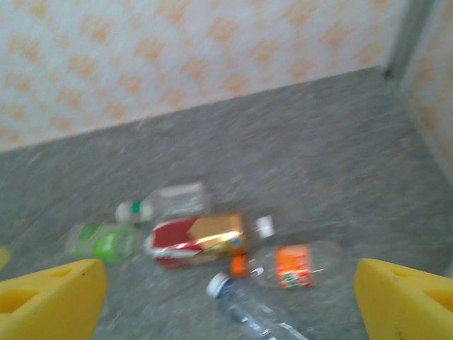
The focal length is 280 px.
Q1. If the bottle located at (x=313, y=263) and the orange cap located at (x=239, y=263) are sorted by x with reverse=True, which ends up last, the orange cap located at (x=239, y=263) or the bottle located at (x=313, y=263)?
A1. The orange cap

Q2. A box must be placed so both the bottle located at (x=313, y=263) and the orange cap located at (x=239, y=263) are to its right in the image. Which one should it sit just beside, the bottle located at (x=313, y=263) or the orange cap located at (x=239, y=263)?
A2. The orange cap

